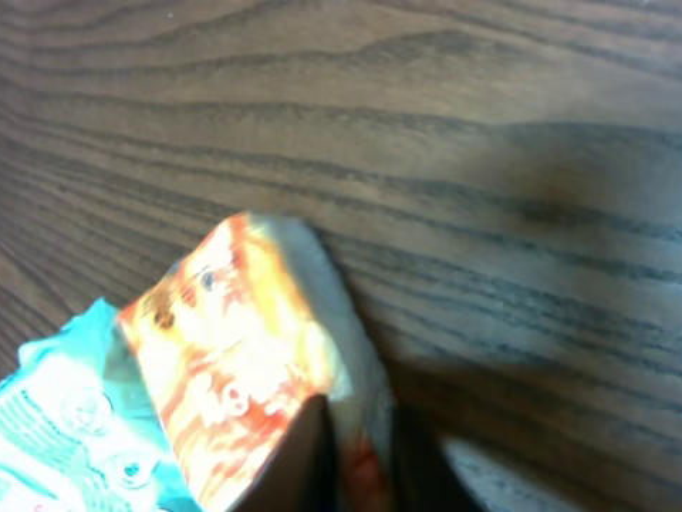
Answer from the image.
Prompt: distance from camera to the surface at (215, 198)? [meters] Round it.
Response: 0.14 m

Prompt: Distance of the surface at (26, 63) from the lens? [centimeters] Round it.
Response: 18 cm

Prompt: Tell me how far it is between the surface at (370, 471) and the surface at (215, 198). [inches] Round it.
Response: 4 in

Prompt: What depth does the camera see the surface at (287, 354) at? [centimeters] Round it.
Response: 10 cm

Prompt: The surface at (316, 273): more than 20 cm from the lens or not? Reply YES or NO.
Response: NO

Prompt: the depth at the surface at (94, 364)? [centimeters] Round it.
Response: 12 cm

